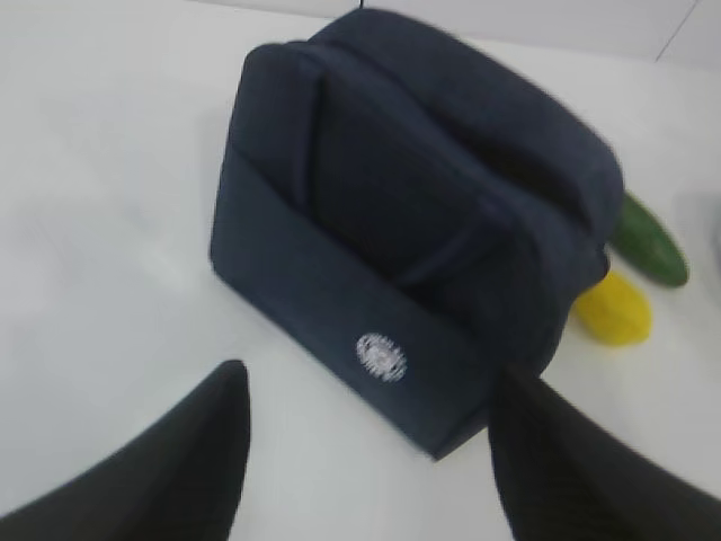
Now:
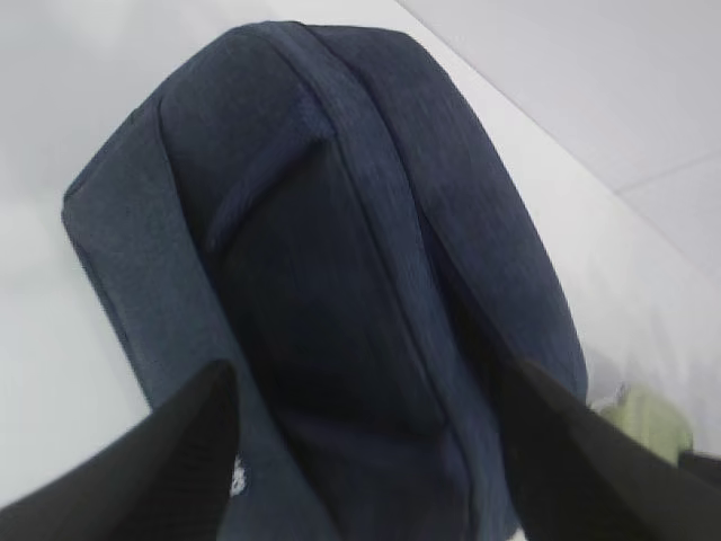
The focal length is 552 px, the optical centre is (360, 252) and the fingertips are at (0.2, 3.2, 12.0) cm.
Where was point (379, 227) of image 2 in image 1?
[379, 105]
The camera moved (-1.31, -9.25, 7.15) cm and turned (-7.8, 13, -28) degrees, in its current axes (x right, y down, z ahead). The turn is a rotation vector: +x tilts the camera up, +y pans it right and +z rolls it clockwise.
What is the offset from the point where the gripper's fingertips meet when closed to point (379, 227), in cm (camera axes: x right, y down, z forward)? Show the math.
In image 1: (379, 105)
Lens distortion: small
With the camera's turn undone = (379, 105) rotated by (7.8, -13, 28) degrees = (345, 20)
Shift in y = 20 − 227 = -207 px
Pixels from centre = 20 − 252 = -232 px
Depth = (focal length × move down − pixels from centre × move ahead) / shift = (552 × (-9.25) − (-232) × 7.15) / (-207) = (-5106 − (-1658.8)) / (-207) = -3447.2 / (-207) = 16.7 cm
Right of the camera = (x − centre x) × depth / focal length = (379 − 360) × 16.7 / 552 = 0.6 cm
Down from the camera = (y − centre y) × depth / focal length = (227 − 252) × 16.7 / 552 = -0.8 cm
Offset = (right, down, depth) − fingertips = (0.6, -0.8, 16.7) − (0.2, 3.2, 12.0) = (0.4, -4.0, 4.7) cm
Between the fingers? no
